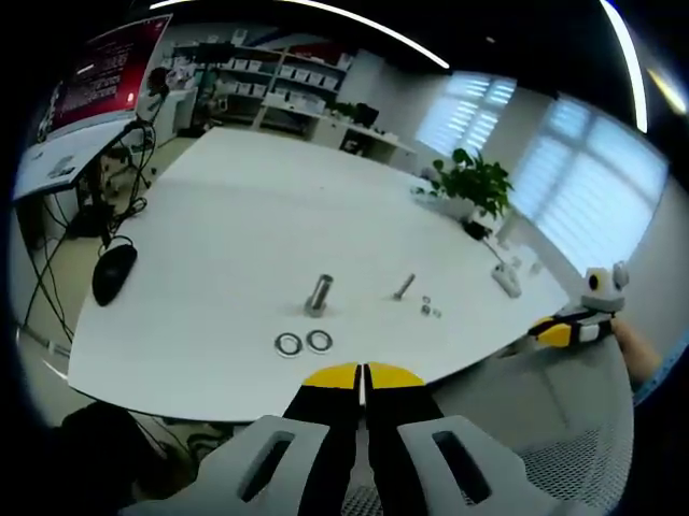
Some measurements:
Say how much deeper point (x=363, y=165) sits than point (x=292, y=264). (in centimeters) Reply in plain English.
Depth difference is 74.0 cm.
What distance is point (x=243, y=115) from the camera at? (in centimeters) Reply in plain English.
399.7 cm or so.
is point (x=380, y=332) behind point (x=237, y=100) depth-wise
No
So how far away from us is point (x=332, y=300) in this picture? (in centimeters) Reply in plain English.
Close to 36.1 cm.
